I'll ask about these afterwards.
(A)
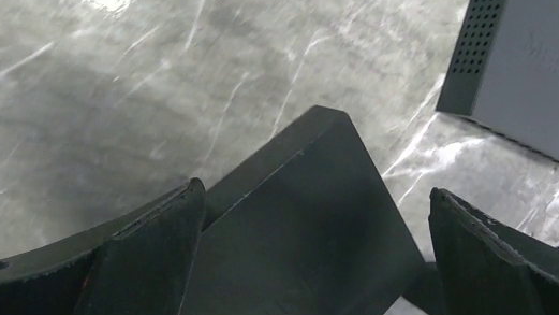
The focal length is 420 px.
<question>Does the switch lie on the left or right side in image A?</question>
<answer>Right.</answer>
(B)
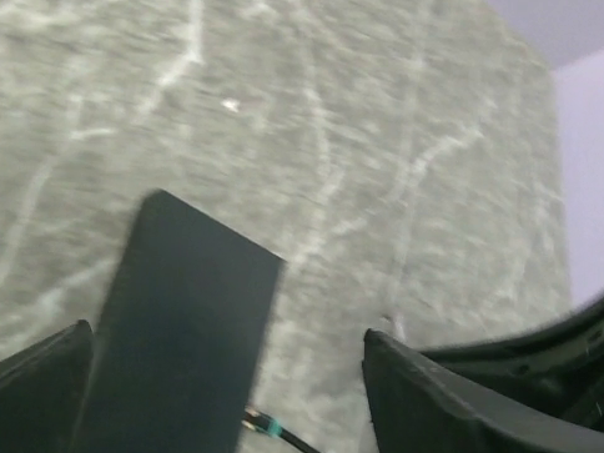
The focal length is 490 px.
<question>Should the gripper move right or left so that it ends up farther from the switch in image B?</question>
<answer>Right.</answer>
